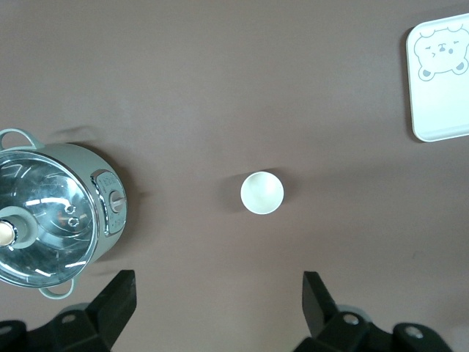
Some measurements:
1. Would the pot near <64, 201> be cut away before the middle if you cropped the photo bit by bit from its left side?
Yes
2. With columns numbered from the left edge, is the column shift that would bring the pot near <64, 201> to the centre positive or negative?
Positive
